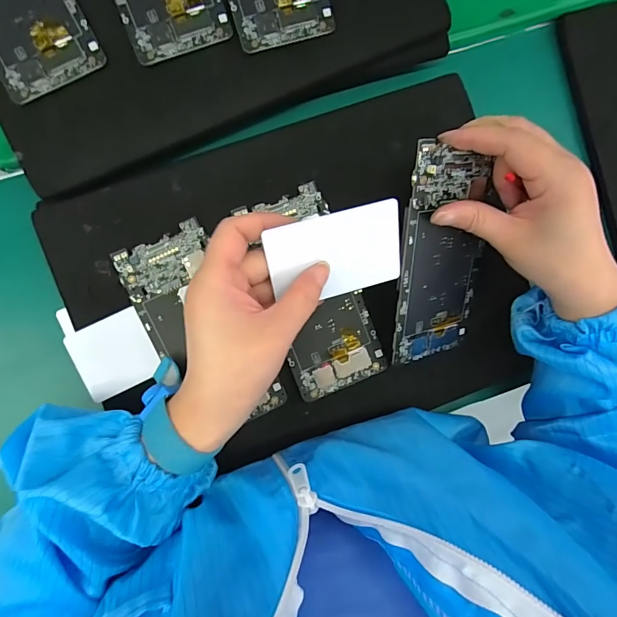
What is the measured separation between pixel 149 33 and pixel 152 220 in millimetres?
134

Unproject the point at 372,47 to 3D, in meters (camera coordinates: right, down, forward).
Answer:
(0.050, -0.206, 0.316)

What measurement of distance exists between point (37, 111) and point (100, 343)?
0.17 metres

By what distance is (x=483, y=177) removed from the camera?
27.4 centimetres

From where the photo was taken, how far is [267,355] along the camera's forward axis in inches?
8.80

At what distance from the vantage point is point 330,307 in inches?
12.34

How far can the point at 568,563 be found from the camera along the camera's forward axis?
0.18m

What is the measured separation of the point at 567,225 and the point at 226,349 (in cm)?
20.7

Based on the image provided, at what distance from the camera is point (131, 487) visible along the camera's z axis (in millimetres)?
217

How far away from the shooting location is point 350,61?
315 mm

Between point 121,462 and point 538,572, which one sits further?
point 121,462

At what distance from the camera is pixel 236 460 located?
311 millimetres

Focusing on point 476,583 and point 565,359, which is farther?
point 565,359

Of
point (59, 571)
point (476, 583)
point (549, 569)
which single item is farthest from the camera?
point (59, 571)

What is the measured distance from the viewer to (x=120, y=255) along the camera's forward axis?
29.6cm

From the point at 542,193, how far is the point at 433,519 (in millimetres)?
190

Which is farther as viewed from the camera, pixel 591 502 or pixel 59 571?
pixel 591 502

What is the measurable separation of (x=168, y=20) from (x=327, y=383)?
29.1 cm

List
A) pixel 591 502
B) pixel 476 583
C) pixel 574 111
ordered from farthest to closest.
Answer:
pixel 574 111, pixel 591 502, pixel 476 583

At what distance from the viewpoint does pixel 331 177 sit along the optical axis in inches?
12.45

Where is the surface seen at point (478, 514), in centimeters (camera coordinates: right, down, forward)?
(9.0, 10.9, 21.1)

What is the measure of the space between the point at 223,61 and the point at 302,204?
121 mm

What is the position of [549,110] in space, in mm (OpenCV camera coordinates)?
(217, -178, 360)
